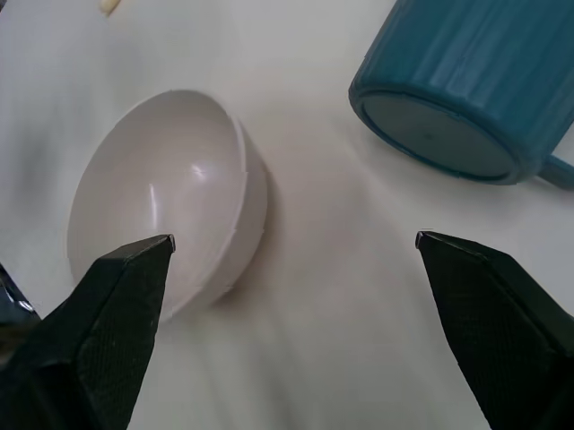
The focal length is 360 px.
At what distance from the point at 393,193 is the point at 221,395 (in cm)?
14.8

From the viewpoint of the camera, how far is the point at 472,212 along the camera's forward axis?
16.1cm

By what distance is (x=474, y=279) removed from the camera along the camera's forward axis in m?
0.07

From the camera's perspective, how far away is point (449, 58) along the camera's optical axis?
112 millimetres

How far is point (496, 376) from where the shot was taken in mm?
66

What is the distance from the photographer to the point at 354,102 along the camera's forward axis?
0.15m

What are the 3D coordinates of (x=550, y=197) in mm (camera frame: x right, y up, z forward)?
(114, 7, 146)

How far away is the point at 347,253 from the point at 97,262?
0.14 metres

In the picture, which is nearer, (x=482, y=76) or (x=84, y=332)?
(x=84, y=332)

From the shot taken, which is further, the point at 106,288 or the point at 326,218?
the point at 326,218

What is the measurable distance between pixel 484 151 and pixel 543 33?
0.04m

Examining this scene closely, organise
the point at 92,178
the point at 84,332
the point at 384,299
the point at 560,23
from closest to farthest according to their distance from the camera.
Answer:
the point at 84,332, the point at 560,23, the point at 384,299, the point at 92,178

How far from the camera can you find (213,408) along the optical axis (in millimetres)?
200

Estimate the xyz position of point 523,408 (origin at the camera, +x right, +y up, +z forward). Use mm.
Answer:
(42, -34, 60)

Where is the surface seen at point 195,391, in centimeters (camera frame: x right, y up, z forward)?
(-5.1, -10.6, 20.9)

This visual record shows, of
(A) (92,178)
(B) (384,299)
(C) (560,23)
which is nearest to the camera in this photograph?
(C) (560,23)

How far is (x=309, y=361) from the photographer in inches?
7.17

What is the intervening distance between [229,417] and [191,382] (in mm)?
32

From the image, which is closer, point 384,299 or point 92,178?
point 384,299

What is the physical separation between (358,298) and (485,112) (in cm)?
10.5

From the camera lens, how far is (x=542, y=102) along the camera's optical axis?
0.11 metres

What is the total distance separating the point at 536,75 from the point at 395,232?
0.09m

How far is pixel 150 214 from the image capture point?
241mm
